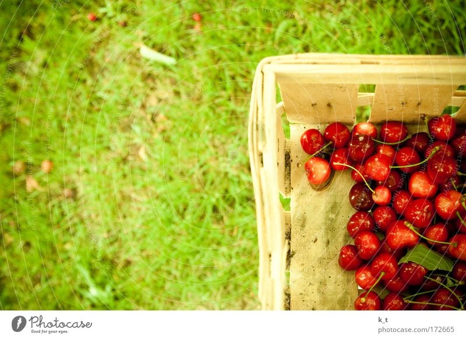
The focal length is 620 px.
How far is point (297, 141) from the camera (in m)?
0.474
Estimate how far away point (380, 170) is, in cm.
43.4
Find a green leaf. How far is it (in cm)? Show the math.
Position in the image: (427, 258)
Edge pixels: (406, 253), (452, 265)
Size in the image = √((452 - 406)² + (265 - 253)²) = 48 px
Real size ≈ 3.3 cm
Depth = focal length · real size / size in the image = 620 · 3.3 / 48 = 42.6 cm
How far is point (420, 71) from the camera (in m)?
0.403
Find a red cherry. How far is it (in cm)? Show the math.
Position in the image: (401, 236)
Edge pixels: (386, 231), (417, 242)
Size in the image = √((417 - 386)² + (242 - 231)²) = 33 px
Real size ≈ 2.3 cm
Depth = focal length · real size / size in the image = 620 · 2.3 / 33 = 43.2 cm
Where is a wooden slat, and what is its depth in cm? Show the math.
Position in the image: (317, 237)
Edge pixels: (309, 126), (324, 309)
Size in the image = √((324 - 309)² + (309 - 126)²) = 184 px
Real size ≈ 13.9 cm
Depth = focal length · real size / size in the image = 620 · 13.9 / 184 = 46.8 cm
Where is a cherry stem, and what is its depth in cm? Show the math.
Position in the image: (431, 303)
Edge pixels: (403, 300), (461, 309)
Size in the image = √((461 - 403)² + (309 - 300)²) = 59 px
Real size ≈ 4.0 cm
Depth = focal length · real size / size in the image = 620 · 4.0 / 59 = 42.0 cm
